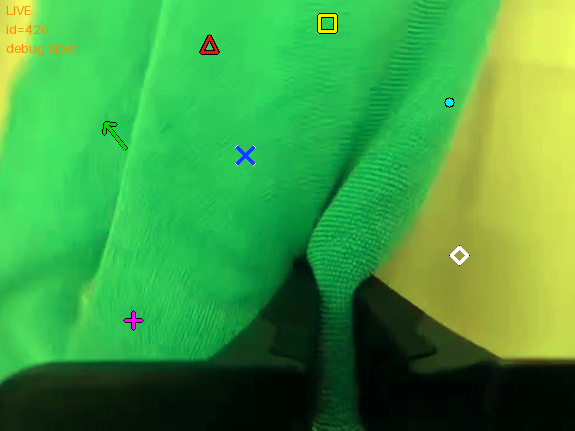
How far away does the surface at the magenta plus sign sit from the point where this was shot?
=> 0.111 meters
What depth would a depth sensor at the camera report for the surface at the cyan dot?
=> 0.104 meters
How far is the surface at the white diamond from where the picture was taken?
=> 0.111 meters
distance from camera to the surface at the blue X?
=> 0.111 meters
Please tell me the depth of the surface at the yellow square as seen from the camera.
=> 0.106 meters
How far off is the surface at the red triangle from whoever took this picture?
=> 0.113 meters
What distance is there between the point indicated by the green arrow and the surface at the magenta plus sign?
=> 0.061 meters
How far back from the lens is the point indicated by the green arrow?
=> 0.121 meters
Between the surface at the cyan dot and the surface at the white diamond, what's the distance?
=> 0.043 meters
